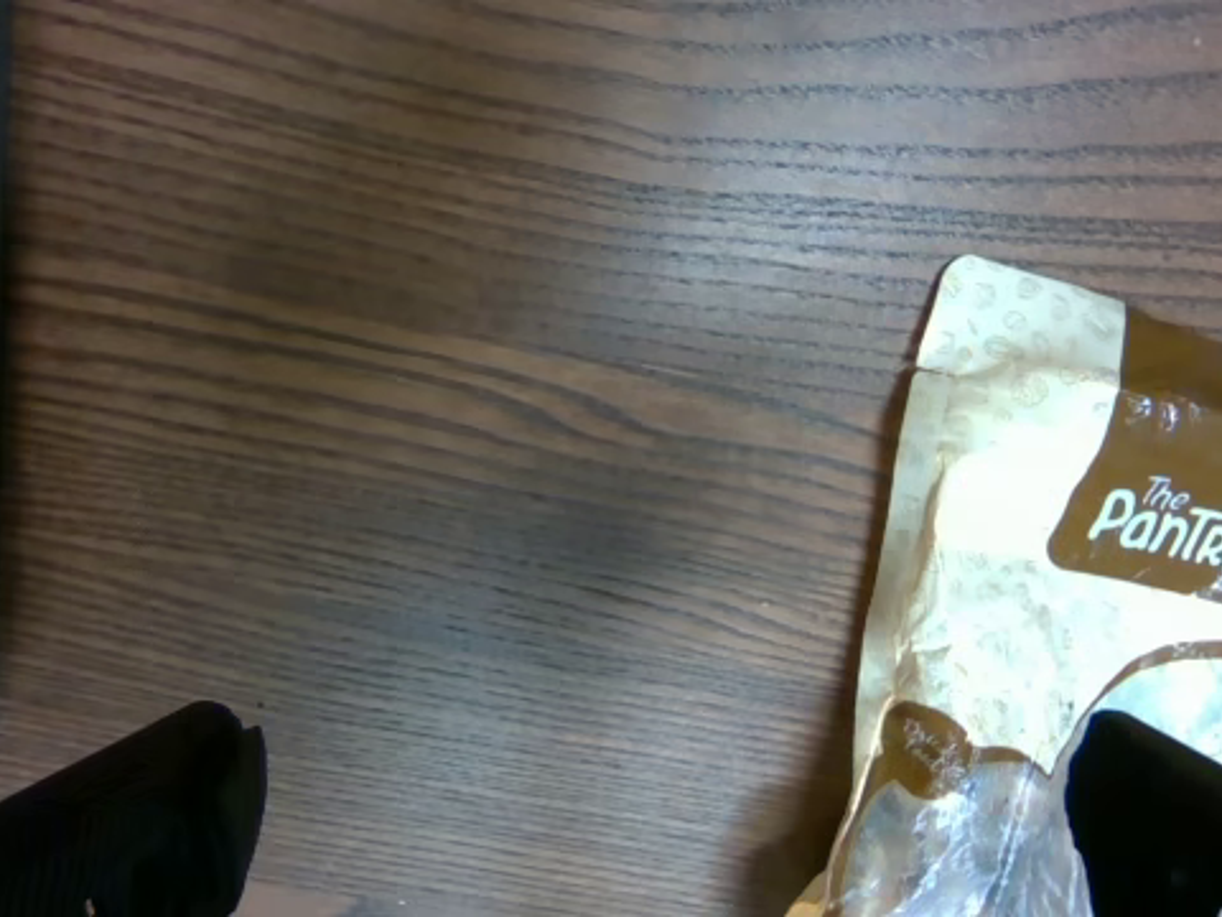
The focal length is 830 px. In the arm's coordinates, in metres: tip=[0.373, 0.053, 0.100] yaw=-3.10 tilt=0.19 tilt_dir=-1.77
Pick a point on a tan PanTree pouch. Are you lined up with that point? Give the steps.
Tan PanTree pouch: pixel (1169, 556)
Going straight down, the gripper lands at: (619, 481)
Error right in the picture ≈ 0.132 m
Error up in the picture ≈ -0.014 m
Picture right, in the arm's axes = (cos(yaw), sin(yaw)) = (cos(-3.10), sin(-3.10)) = (-0.999, -0.042)
Picture up, in the arm's axes = (-sin(yaw), cos(yaw)) = (0.042, -0.999)
Move = error right × picture right + error up × picture up = 0.132 × (-0.999, -0.042) + (-0.014) × (0.042, -0.999) = (-0.132, 0.008) m
Target = tip + move = (0.373, 0.053) + (-0.132, 0.008) = (0.241, 0.061) m
Length of the move = √((-0.132)² + 0.008²) = 0.132 m
Lined up (within 0.02 m)? 0.132 ≥ 0.02, so no
